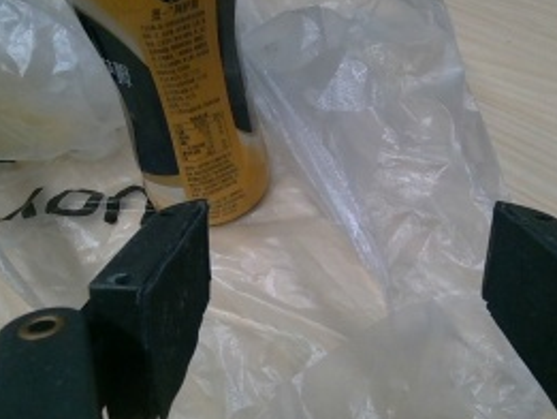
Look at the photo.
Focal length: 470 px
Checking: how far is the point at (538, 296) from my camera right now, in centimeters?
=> ~8.0 cm
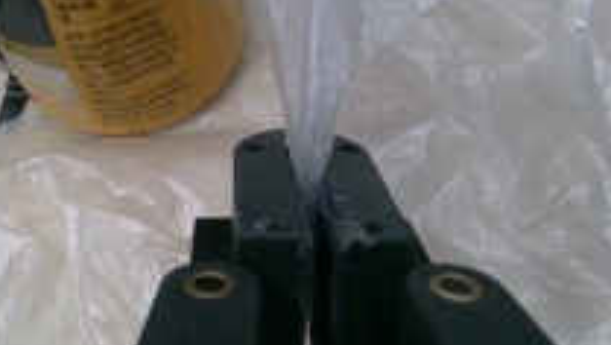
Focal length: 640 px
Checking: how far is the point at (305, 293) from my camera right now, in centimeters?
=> ~7.6 cm
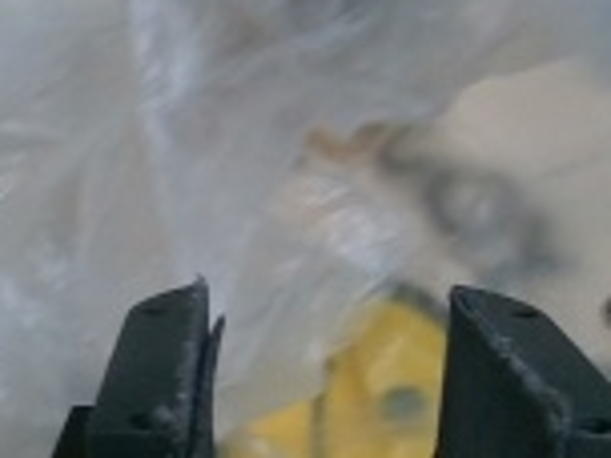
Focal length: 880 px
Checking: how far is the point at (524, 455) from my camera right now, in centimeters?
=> ~8.1 cm
